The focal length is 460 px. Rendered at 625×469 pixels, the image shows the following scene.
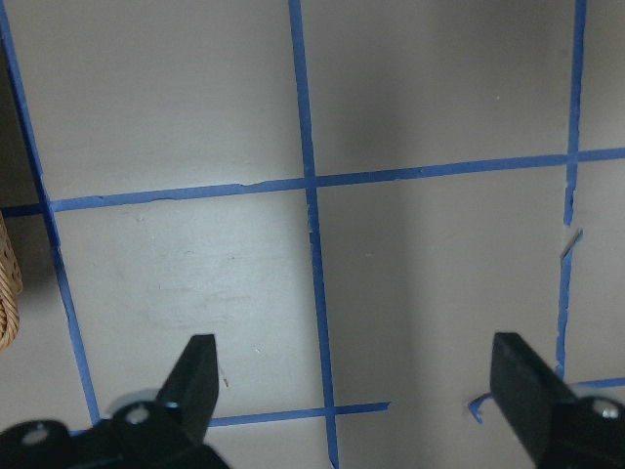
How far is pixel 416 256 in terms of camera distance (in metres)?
0.432

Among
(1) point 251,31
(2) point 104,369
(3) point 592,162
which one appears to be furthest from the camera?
(2) point 104,369

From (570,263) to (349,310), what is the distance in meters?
0.218

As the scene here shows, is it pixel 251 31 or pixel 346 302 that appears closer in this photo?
pixel 251 31

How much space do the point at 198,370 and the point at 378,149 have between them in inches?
12.38

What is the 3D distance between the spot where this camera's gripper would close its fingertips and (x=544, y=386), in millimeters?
65

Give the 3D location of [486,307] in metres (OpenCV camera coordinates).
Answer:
(0.163, 0.073, 0.448)

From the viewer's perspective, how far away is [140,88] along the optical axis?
0.384 meters

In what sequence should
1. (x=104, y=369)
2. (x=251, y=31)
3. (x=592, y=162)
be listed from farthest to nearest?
(x=104, y=369), (x=592, y=162), (x=251, y=31)

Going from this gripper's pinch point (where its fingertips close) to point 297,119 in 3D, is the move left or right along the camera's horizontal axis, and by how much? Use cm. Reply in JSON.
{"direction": "left", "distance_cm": 3.1}

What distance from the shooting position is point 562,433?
0.095 meters

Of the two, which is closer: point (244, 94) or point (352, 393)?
point (244, 94)

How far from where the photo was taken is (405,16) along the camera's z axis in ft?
1.237

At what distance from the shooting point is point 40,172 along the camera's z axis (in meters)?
0.399

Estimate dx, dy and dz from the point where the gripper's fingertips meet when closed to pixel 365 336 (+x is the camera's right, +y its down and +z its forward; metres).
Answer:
(0.033, 0.064, 0.292)

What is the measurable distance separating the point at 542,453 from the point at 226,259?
1.182ft

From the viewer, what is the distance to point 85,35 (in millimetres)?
372

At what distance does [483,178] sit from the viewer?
415 mm

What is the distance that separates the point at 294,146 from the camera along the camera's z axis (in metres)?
0.401

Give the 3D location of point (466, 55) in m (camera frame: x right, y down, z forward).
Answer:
(0.124, -0.151, 0.387)

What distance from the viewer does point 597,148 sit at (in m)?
0.412

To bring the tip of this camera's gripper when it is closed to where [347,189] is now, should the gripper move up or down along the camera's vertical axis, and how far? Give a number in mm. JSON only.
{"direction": "up", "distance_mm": 78}

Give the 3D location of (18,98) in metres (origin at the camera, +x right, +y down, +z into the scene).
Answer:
(-0.254, -0.113, 0.382)

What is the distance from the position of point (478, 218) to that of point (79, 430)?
17.72 inches

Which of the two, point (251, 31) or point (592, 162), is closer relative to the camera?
point (251, 31)

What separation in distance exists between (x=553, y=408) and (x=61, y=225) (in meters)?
0.422

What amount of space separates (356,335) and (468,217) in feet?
0.512
